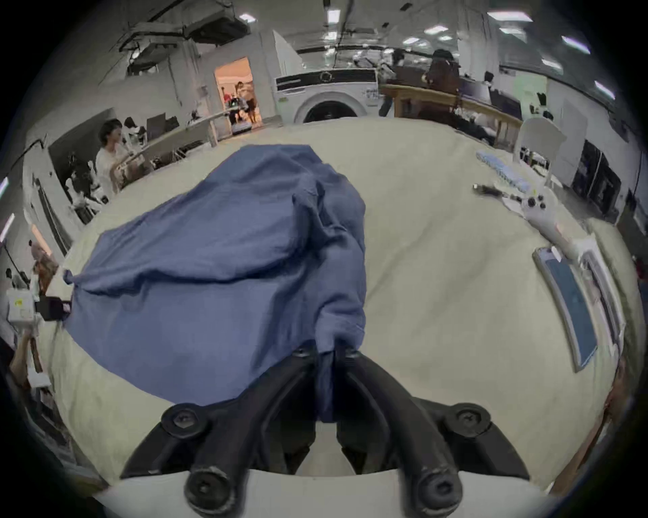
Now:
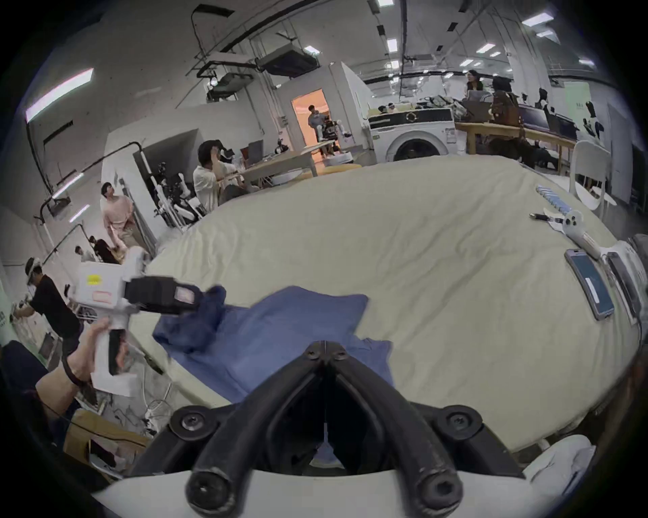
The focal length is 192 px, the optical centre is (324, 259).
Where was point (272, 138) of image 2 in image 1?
[189, 109]
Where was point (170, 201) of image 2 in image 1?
[81, 194]
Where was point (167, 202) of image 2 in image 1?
[77, 197]
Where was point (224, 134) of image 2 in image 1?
[140, 110]
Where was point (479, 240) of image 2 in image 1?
[377, 230]
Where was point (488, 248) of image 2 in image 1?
[393, 248]
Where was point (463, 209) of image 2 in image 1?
[359, 175]
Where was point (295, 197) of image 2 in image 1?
[170, 177]
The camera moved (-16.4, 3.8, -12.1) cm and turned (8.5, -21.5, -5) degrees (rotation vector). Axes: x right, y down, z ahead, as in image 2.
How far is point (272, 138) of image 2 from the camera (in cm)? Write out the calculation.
In image 1: (189, 109)
Lens distortion: too large to triangulate
Estimated depth ~ 517.1 cm
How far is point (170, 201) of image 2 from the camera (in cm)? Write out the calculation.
In image 1: (81, 194)
Lens distortion: too large to triangulate
Estimated depth ~ 244.2 cm
